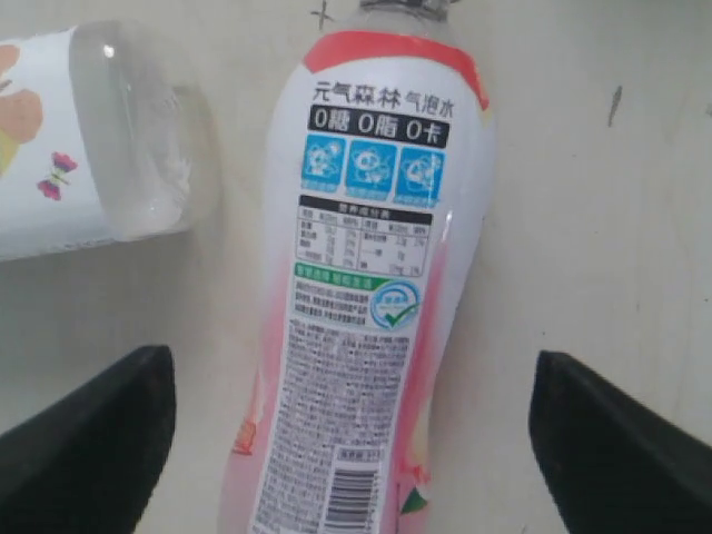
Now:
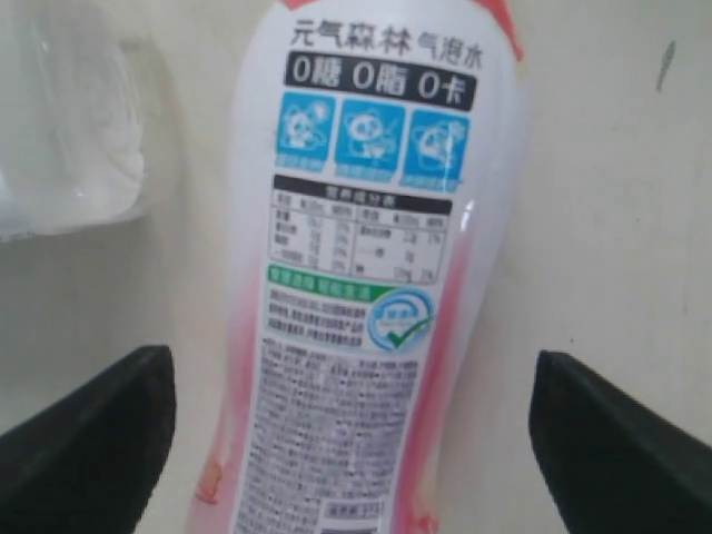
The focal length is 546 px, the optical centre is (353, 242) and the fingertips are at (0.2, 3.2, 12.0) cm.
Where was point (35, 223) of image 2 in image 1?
[114, 231]
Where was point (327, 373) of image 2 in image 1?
[339, 345]
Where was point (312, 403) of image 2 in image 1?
[327, 369]
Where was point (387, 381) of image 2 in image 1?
[385, 352]
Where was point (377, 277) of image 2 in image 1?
[377, 271]
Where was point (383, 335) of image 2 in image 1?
[382, 316]
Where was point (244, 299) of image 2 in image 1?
[275, 290]
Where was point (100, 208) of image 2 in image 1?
[159, 221]
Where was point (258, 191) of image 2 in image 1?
[288, 207]
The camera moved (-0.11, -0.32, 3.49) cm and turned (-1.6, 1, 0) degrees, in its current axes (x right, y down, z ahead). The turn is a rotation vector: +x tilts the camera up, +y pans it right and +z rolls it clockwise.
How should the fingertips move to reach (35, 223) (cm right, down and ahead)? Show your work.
Match in image 1: (114, 231)
Lens distortion: small
Without the rotation = (114, 231) rotated by (1.6, -1, 0) degrees = (102, 216)
Disparity in x = 102 - 35 = 67 px
Pixels from centre = 102 - 353 = -251 px
Depth = (focal length * move right - pixels from centre * move ahead) / disparity = (546 * (-0.11) - (-251) * 3.49) / 67 = (-60.06 - (-875.99)) / 67 = 815.93 / 67 = 12.2 cm
Right of the camera = (x - centre x) * depth / focal length = (35 - 353) * 12.2 / 546 = -7.1 cm
Down from the camera = (y - centre y) * depth / focal length = (223 - 242) * 12.2 / 546 = -0.4 cm
From the fingertips = (right, down, depth) - fingertips = (-7.1, -0.4, 12.2) - (0.2, 3.2, 12.0) = (-7.3, -3.6, 0.2) cm
If I closed now, would that point be between the fingertips? no
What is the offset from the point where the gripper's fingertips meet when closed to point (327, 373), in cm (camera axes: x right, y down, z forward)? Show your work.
Match in image 1: (339, 345)
Lens distortion: small
Without the rotation = (339, 345) rotated by (1.6, -1, 0) degrees = (330, 329)
Disparity in y = 329 - 373 = -44 px
Pixels from centre = 329 - 242 = 87 px
Depth = (focal length * move down - pixels from centre * move ahead) / disparity = (546 * (-0.32) - 87 * 3.49) / (-44) = (-174.72 - 303.63) / (-44) = -478.35 / (-44) = 10.9 cm
Right of the camera = (x - centre x) * depth / focal length = (327 - 353) * 10.9 / 546 = -0.5 cm
Down from the camera = (y - centre y) * depth / focal length = (373 - 242) * 10.9 / 546 = 2.6 cm
From the fingertips = (right, down, depth) - fingertips = (-0.5, 2.6, 10.9) - (0.2, 3.2, 12.0) = (-0.7, -0.6, -1.1) cm
If I closed now, would that point be between the fingertips? yes
